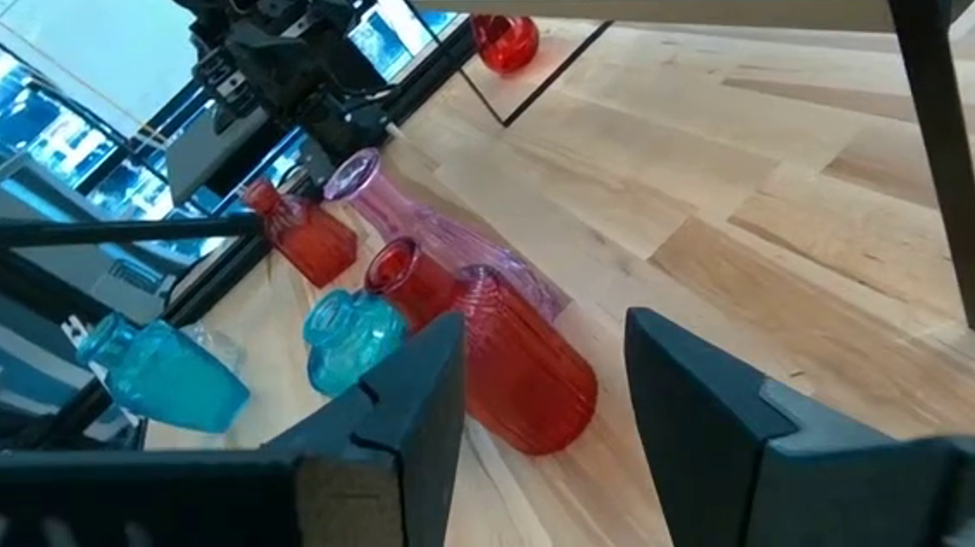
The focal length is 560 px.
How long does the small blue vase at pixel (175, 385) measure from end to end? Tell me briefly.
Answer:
Tip to tip, the small blue vase at pixel (175, 385) measures about 13.3 cm.
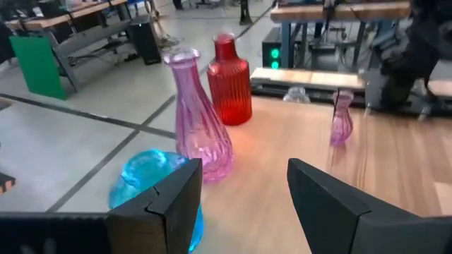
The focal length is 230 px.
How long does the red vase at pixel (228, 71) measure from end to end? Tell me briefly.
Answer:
Tip to tip, the red vase at pixel (228, 71) measures about 12.8 cm.
